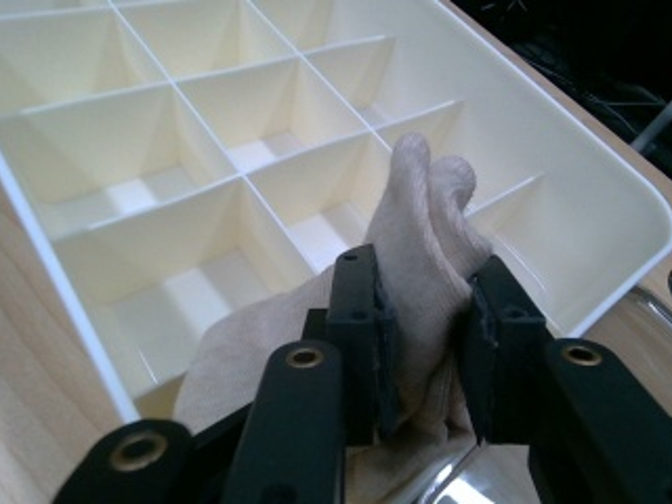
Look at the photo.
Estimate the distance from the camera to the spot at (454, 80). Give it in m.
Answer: 0.231
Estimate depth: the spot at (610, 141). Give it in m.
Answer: 0.329
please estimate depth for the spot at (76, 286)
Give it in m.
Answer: 0.165
